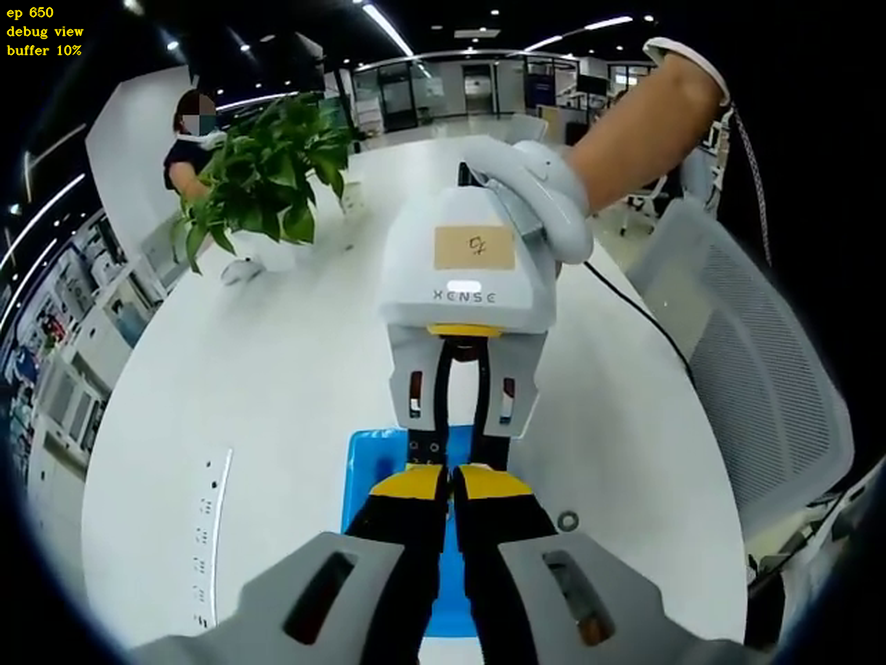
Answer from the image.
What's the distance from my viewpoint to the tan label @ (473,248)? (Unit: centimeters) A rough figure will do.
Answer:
roughly 9 cm
